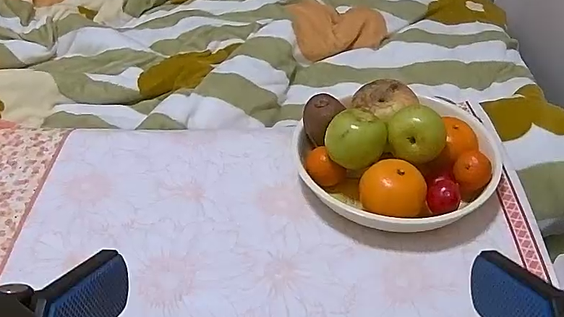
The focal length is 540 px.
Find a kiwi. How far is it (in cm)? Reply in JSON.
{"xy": [322, 117], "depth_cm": 49.5}
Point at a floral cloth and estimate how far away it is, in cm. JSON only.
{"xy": [216, 255], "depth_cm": 43.6}
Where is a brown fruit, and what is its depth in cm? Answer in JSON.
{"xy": [386, 97], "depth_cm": 51.7}
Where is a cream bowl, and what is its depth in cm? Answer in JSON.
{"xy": [462, 215], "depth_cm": 42.7}
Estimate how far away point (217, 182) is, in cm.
50.9
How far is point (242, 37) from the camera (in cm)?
110.5
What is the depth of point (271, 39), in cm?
103.0
